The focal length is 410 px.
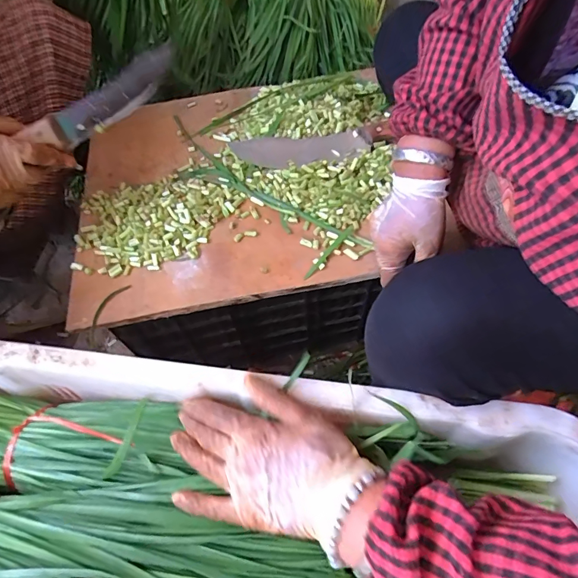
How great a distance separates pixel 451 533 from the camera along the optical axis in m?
0.248

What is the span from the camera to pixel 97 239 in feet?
1.813

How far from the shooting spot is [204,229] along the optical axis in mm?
553

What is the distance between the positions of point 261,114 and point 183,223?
0.242 metres

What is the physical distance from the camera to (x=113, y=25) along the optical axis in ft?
2.303

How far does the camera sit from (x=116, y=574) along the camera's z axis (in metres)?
0.324

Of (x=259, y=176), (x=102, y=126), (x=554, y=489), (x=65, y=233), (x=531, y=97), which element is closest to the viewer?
(x=531, y=97)

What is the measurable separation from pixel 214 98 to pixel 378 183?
0.345 m

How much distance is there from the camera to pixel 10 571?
1.060 ft

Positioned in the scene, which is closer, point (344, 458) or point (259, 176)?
point (344, 458)

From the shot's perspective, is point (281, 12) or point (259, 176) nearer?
point (259, 176)

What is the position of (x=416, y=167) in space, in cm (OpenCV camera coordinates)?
(12.9, -12.3, 41.7)

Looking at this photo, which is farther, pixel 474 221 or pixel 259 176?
pixel 259 176

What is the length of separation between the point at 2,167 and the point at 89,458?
1.051 feet

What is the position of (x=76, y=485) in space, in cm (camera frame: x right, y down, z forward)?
(-19.5, 17.9, 38.4)

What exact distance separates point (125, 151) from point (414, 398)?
55.4 cm

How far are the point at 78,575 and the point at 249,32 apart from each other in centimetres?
104.9

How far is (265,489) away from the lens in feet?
1.052

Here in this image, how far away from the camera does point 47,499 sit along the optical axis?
0.373 meters

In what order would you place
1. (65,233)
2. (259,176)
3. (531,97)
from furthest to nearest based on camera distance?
1. (65,233)
2. (259,176)
3. (531,97)

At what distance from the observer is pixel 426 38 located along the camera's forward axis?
0.408 m

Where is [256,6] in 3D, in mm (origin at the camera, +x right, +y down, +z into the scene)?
(-79, -681, 986)

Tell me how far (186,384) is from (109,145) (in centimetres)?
44.0
